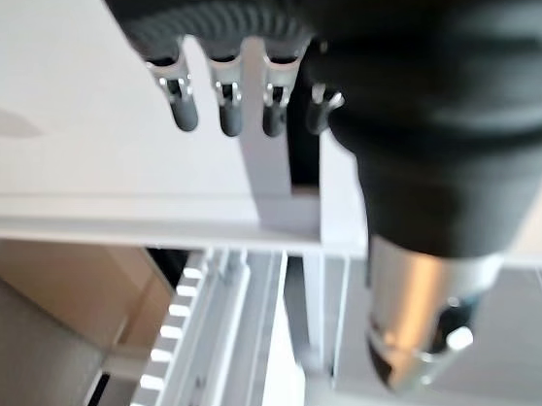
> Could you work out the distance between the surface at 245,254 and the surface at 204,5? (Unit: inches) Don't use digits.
Sixteen inches
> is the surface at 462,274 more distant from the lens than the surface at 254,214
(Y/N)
N
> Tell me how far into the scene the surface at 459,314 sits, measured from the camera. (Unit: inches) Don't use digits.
Three inches
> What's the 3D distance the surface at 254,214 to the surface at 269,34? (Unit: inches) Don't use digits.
Eleven inches
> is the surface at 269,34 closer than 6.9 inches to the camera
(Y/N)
Y
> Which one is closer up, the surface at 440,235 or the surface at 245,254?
The surface at 440,235
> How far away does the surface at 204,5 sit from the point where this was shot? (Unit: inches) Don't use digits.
Three inches
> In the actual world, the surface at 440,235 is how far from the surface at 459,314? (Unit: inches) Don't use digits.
One inch
